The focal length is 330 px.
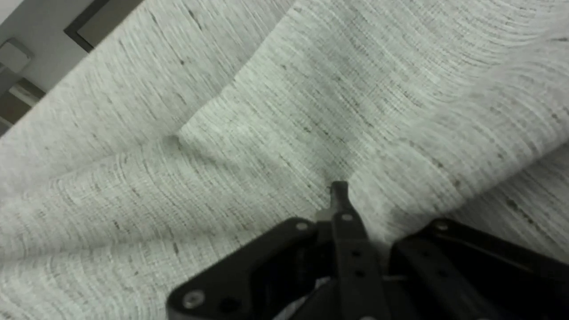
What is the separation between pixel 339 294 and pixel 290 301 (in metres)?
0.041

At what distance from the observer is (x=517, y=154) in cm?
11.3

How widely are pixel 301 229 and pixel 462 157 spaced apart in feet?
0.205

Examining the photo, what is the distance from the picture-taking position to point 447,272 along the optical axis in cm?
8.9

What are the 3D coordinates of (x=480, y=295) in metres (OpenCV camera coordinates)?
(0.046, 0.032, 0.078)

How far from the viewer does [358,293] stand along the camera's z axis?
7.9 cm

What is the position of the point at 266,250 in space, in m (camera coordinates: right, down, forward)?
(-0.006, 0.029, 0.105)

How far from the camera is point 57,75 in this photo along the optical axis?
1749 millimetres

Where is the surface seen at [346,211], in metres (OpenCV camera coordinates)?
(0.025, 0.020, 0.131)

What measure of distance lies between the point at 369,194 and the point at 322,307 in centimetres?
5.7

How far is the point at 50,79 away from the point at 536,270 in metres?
2.171

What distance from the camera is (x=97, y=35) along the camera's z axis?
1.677 metres

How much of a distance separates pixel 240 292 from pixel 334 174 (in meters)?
0.101

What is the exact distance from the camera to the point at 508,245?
10.8cm

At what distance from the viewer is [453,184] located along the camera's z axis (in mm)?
116

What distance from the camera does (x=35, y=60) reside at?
5.427ft

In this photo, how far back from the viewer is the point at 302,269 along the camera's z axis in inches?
4.79
